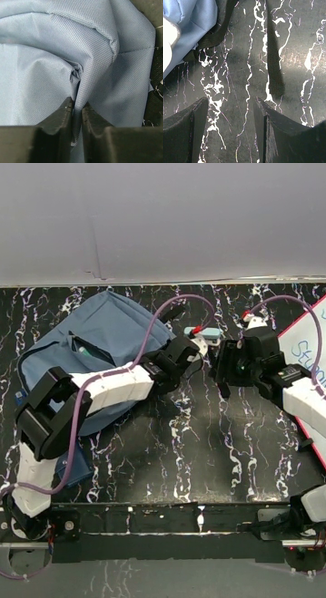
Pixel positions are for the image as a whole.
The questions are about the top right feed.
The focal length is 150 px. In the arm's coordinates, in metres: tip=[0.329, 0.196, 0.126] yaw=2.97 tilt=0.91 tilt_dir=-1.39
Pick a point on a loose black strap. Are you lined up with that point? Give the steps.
Loose black strap: pixel (273, 51)
Where the gripper would land if lowered straight down: (258, 91)
Gap right in the image: about 0.026 m
Gap up in the image: about 0.064 m
Image right, in the arm's axes = (cos(yaw), sin(yaw)) = (cos(2.97), sin(2.97)) = (-0.985, 0.171)
Image up, in the arm's axes = (-sin(yaw), cos(yaw)) = (-0.171, -0.985)
Move = gap right * image right + gap up * image up = 0.026 * (-0.985, 0.171) + 0.064 * (-0.171, -0.985) = (-0.037, -0.059) m
Goal = tip + move = (0.329, 0.196) + (-0.037, -0.059) = (0.292, 0.137) m
Length of the move = sqrt((-0.037)^2 + (-0.059)^2) = 0.070 m
Lined up (within 0.02 m)? 0.070 >= 0.02, so no
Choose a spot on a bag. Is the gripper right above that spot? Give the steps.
Bag: pixel (195, 13)
Where the gripper would land if lowered straight down: (258, 91)
Gap right in the image: about -0.089 m
Gap up in the image: about 0.125 m
Image right, in the arm's axes = (cos(yaw), sin(yaw)) = (cos(2.97), sin(2.97)) = (-0.985, 0.171)
Image up, in the arm's axes = (-sin(yaw), cos(yaw)) = (-0.171, -0.985)
Move = gap right * image right + gap up * image up = -0.089 * (-0.985, 0.171) + 0.125 * (-0.171, -0.985) = (0.066, -0.138) m
Goal = tip + move = (0.329, 0.196) + (0.066, -0.138) = (0.395, 0.058) m
Length of the move = sqrt(0.066^2 + (-0.138)^2) = 0.153 m
Lined up (within 0.02 m)? 0.153 >= 0.02, so no
